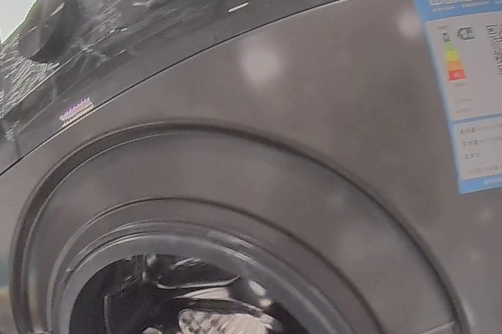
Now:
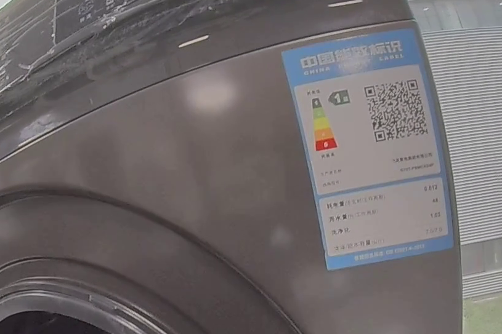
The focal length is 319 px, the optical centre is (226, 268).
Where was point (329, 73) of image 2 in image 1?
[454, 11]
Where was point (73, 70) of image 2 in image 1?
[197, 4]
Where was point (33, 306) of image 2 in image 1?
[138, 250]
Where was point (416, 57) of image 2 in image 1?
out of view
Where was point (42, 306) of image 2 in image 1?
[149, 249]
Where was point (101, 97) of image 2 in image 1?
[229, 29]
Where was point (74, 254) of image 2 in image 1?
[192, 191]
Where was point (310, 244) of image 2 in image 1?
[443, 169]
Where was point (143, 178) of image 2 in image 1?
[277, 106]
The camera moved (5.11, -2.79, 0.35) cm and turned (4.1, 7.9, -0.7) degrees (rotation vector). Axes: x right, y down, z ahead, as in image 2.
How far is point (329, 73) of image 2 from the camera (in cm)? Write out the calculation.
Match in image 1: (454, 11)
Lens distortion: too large to triangulate
Depth: about 13.2 cm
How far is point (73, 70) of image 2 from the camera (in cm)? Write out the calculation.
Match in image 1: (197, 4)
Lens distortion: too large to triangulate
Depth: about 15.4 cm
